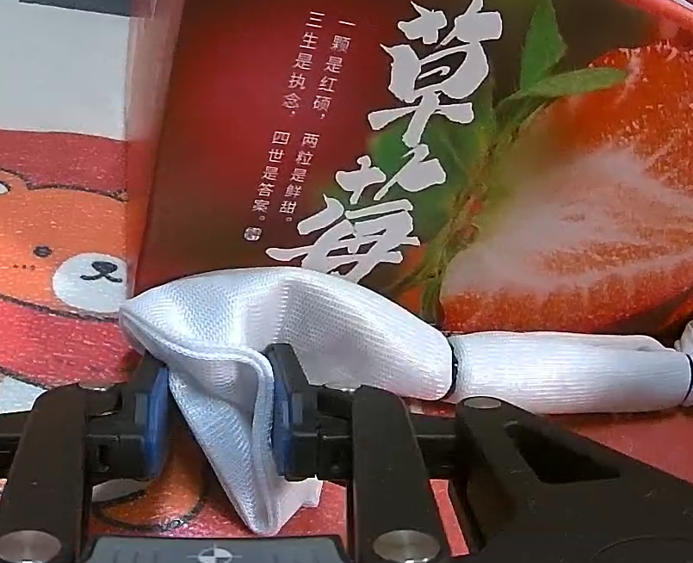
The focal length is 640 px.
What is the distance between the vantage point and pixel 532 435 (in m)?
0.096

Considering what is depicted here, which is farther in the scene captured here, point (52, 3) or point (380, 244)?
point (52, 3)

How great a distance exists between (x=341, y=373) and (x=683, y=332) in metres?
0.179

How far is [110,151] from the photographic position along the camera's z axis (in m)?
0.239

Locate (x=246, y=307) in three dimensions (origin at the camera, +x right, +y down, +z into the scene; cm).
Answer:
(-2.3, 0.6, 15.1)

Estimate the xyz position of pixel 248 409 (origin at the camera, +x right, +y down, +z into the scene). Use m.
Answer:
(-0.020, 0.027, 0.133)

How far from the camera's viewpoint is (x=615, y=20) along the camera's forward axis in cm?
14.7

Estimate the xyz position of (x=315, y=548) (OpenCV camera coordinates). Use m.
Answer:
(-0.002, 0.029, 0.065)

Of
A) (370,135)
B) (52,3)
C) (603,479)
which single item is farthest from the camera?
(52,3)

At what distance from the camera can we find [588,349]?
8.22 inches

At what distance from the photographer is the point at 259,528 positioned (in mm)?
141

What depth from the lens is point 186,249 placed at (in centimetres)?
16.3

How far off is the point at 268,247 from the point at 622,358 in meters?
0.132

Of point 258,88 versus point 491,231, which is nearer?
point 258,88

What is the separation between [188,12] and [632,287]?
186mm

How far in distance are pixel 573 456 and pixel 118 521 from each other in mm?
100

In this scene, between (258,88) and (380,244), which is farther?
(380,244)

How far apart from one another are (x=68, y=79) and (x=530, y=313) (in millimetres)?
226

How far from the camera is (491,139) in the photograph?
162mm

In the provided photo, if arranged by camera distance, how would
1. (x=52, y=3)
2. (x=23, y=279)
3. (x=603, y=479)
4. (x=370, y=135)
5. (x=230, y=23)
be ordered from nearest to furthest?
(x=603, y=479) → (x=230, y=23) → (x=370, y=135) → (x=23, y=279) → (x=52, y=3)

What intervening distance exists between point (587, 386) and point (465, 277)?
58 mm

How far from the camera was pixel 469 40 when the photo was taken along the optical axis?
0.141 meters

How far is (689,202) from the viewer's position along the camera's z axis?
20.5cm
